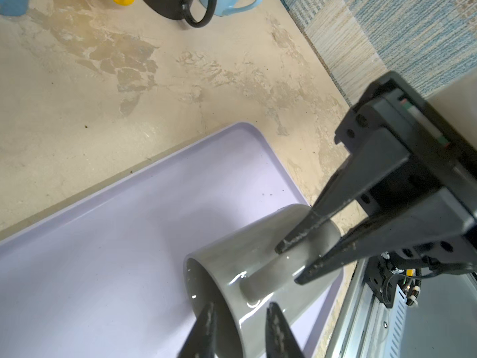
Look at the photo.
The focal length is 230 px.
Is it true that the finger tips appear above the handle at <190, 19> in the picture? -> No.
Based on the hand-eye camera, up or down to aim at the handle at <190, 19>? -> Up.
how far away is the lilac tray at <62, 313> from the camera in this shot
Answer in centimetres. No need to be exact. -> 16cm.
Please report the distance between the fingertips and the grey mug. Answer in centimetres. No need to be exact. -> 5cm.
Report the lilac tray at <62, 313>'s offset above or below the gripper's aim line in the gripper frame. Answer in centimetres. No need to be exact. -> 6cm down.
